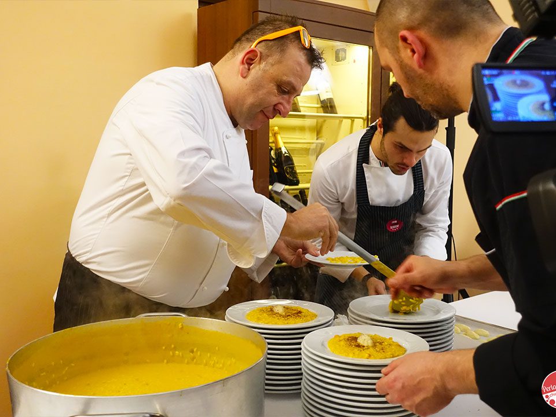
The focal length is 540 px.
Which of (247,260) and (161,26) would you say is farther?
(161,26)

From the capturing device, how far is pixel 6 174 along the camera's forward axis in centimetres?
233

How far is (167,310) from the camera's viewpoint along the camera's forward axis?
174 cm

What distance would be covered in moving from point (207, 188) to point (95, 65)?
61.6 inches

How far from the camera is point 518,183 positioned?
742 mm

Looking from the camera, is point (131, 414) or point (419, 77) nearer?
point (131, 414)

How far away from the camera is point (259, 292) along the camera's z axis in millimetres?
2787

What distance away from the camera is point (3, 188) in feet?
7.62

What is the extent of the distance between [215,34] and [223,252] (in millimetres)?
1486

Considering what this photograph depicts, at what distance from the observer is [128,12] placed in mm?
2652

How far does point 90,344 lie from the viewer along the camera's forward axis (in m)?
1.12

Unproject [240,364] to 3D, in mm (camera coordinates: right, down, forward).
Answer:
(-76, 318, 1101)

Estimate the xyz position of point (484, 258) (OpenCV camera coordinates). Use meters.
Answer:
(0.54, 0.13, 1.41)

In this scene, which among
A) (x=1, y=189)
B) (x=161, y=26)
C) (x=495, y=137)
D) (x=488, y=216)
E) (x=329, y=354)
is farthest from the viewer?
(x=161, y=26)

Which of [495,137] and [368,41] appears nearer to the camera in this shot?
[495,137]

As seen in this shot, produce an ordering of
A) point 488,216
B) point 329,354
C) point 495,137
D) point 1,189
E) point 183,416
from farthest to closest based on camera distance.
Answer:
point 1,189 → point 329,354 → point 488,216 → point 183,416 → point 495,137

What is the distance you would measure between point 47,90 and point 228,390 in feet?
6.79

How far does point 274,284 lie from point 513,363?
7.51ft

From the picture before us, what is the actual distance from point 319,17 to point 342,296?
148 centimetres

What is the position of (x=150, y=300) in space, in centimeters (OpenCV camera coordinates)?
(-40, 29, 171)

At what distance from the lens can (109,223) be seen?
1.63 m

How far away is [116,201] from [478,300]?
132cm

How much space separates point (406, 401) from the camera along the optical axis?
0.95m
